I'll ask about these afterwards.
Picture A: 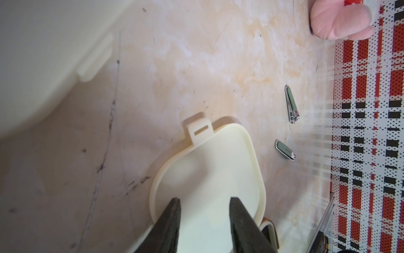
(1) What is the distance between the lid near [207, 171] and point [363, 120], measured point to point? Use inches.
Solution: About 24.3 inches.
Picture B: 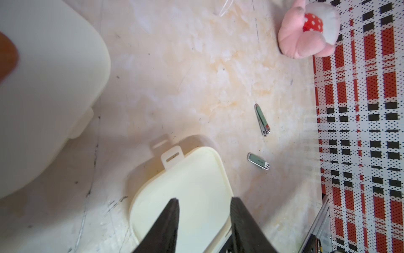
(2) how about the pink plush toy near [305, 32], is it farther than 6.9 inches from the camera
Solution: yes
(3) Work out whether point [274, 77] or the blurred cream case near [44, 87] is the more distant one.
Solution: Farther: point [274, 77]
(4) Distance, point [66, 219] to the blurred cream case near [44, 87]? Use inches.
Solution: ~3.2 inches
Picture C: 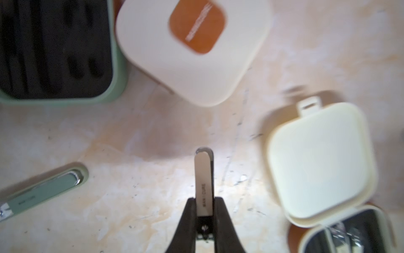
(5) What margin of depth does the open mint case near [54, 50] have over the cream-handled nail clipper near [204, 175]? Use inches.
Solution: 1.1 inches more distance.
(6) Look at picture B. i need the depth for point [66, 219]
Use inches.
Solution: Its depth is about 3.7 inches.
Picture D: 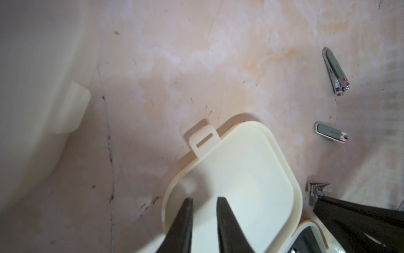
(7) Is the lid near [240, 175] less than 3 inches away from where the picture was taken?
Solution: no
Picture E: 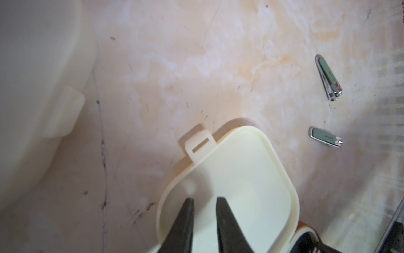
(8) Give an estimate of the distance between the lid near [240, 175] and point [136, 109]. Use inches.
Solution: They're about 3.5 inches apart.
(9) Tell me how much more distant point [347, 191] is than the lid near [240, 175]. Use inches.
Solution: About 3.6 inches.
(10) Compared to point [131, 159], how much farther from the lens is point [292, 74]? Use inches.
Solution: 2.5 inches farther.
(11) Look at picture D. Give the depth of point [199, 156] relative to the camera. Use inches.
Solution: Roughly 3.9 inches.
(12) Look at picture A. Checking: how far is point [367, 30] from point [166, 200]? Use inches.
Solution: Close to 15.8 inches.
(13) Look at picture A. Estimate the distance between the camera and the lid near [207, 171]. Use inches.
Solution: Approximately 4.5 inches.
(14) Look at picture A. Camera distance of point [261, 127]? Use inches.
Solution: The camera is 6.7 inches from point [261, 127].
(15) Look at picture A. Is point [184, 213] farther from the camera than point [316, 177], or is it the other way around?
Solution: Looks like point [316, 177].
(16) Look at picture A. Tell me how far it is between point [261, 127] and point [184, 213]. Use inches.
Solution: The distance is about 4.8 inches.
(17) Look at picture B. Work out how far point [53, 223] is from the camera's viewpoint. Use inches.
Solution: Close to 3.6 inches.
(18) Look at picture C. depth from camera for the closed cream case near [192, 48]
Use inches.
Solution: Estimated at 4.4 inches.
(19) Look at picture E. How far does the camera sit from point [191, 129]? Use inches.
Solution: Maybe 3.9 inches.
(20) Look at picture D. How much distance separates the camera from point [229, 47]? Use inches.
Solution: Around 4.2 inches.
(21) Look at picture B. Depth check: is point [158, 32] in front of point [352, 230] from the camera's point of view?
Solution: yes
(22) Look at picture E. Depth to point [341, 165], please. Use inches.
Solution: It's roughly 7.7 inches from the lens.
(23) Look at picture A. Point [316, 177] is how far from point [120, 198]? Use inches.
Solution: Approximately 17.3 inches.
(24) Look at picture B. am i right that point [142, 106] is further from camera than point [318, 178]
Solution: no
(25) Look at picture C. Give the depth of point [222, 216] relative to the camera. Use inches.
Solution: Somewhere near 2.9 inches.
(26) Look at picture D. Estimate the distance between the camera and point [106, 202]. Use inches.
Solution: Looks like 3.1 inches.
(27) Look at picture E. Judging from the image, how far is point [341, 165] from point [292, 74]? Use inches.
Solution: Estimated: 6.0 inches.
